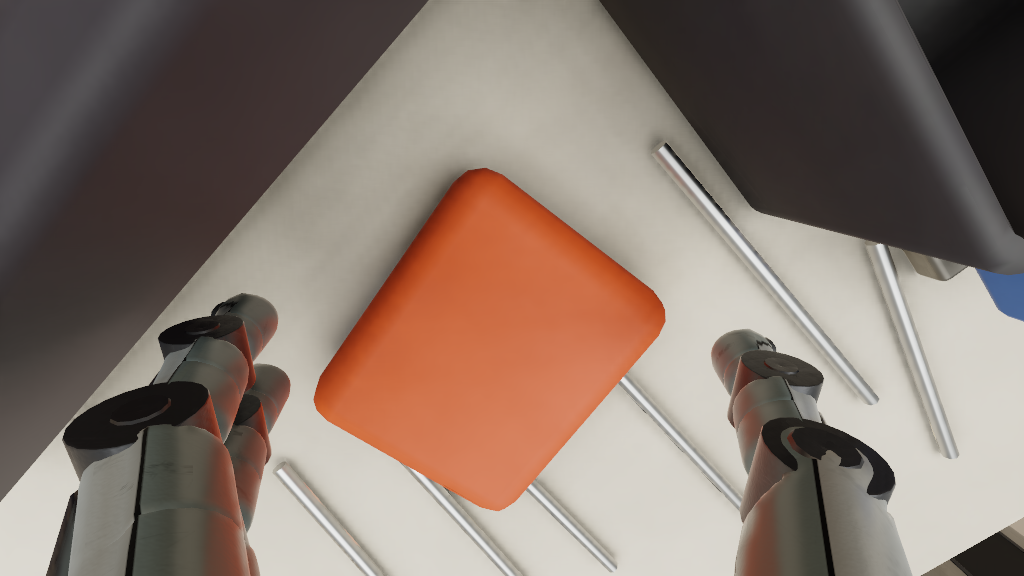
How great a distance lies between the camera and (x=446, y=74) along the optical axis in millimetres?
148

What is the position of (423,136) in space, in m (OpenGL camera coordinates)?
(-0.034, 0.058, -0.155)

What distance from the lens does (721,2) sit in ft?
0.30

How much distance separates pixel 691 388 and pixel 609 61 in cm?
15.1

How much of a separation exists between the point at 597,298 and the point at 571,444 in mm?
96

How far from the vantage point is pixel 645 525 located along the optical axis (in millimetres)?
228

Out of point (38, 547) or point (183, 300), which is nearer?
point (183, 300)

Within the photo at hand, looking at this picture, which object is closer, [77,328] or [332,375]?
[77,328]

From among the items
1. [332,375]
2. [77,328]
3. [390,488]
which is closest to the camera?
[77,328]

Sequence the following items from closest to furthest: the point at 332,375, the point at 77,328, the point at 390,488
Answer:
1. the point at 77,328
2. the point at 332,375
3. the point at 390,488

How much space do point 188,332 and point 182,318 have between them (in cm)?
10.8

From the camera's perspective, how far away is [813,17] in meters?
0.07

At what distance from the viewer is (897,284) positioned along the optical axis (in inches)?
6.99

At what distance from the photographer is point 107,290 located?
0.09 m

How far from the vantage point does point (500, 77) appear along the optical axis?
14.9 centimetres

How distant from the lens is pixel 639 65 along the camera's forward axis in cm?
15.0

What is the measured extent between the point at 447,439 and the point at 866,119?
0.16 m

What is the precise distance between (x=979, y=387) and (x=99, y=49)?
339 millimetres

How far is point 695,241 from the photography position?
0.570ft

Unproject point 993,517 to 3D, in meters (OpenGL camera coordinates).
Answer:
(0.284, -0.135, -0.239)

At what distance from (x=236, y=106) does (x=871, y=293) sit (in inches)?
9.66

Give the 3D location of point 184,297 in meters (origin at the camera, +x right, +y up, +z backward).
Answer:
(-0.138, -0.004, -0.171)

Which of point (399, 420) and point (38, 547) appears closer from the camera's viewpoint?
point (399, 420)
